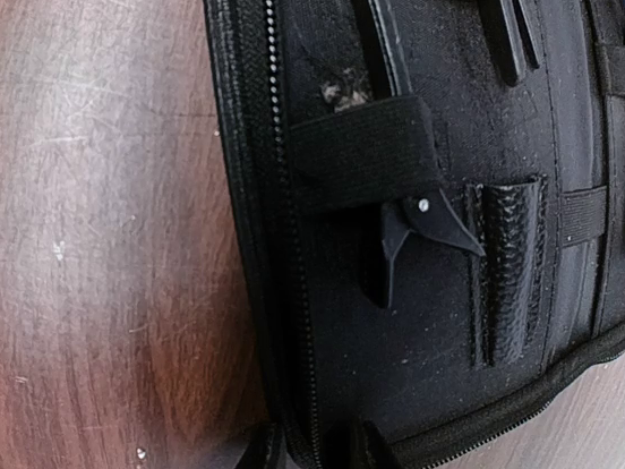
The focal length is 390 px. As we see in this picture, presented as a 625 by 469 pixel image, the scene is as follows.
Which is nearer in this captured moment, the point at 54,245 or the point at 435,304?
the point at 54,245

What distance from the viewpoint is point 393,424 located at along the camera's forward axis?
10.2 cm

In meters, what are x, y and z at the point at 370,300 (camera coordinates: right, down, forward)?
(0.014, 0.016, 0.090)

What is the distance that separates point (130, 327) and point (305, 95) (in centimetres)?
6.2

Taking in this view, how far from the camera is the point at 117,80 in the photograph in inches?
2.61

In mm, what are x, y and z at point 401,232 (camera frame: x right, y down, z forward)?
(20, 0, 85)

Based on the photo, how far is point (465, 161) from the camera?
89 millimetres

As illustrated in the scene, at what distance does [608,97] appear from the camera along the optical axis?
10.4 centimetres

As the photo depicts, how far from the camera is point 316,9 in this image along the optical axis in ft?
0.232

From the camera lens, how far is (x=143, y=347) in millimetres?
78

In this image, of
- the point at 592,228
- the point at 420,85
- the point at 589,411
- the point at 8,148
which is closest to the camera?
the point at 8,148

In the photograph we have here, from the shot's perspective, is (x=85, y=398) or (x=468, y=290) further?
(x=468, y=290)

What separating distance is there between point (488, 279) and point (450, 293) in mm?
13

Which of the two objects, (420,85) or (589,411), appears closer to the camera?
(420,85)

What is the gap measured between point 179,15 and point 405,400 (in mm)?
112

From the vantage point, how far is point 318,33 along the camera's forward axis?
0.072m

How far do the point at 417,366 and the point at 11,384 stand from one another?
0.107 meters

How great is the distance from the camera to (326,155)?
7.2cm

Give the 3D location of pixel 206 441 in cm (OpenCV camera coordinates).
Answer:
(-2.8, 5.4, 8.8)

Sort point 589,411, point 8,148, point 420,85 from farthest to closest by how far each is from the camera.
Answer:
point 589,411 → point 420,85 → point 8,148

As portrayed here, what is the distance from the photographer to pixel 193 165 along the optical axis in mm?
75

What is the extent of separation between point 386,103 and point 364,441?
0.239ft

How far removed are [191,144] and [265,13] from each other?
3.1 cm
